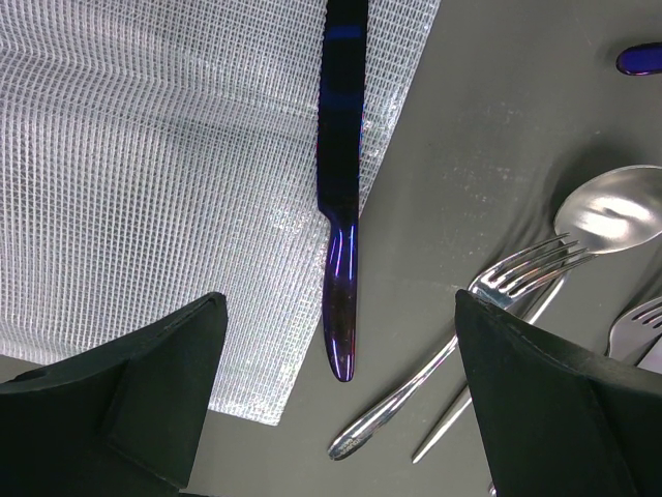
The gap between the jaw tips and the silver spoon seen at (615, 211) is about 12.6 cm.
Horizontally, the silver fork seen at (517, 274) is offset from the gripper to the right.
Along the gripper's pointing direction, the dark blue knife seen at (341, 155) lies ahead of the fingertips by 6.2 cm.
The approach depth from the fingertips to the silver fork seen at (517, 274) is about 4.1 cm.
